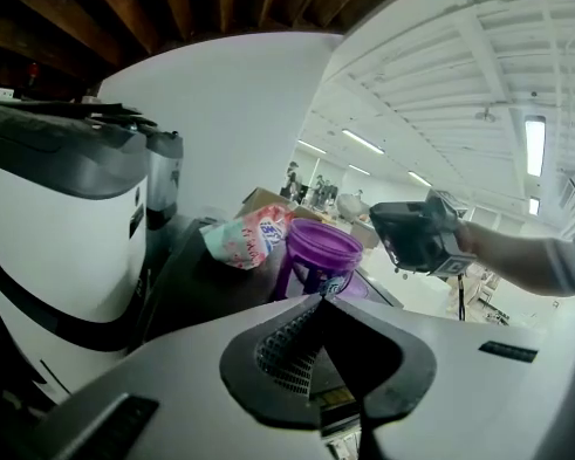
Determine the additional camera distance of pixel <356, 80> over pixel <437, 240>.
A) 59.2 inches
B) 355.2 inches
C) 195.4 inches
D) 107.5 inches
A

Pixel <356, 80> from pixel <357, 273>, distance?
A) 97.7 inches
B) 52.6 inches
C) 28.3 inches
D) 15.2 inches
A

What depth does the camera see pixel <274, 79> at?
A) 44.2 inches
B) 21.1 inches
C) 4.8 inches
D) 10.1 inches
A

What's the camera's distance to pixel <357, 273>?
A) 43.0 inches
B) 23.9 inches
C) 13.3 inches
B

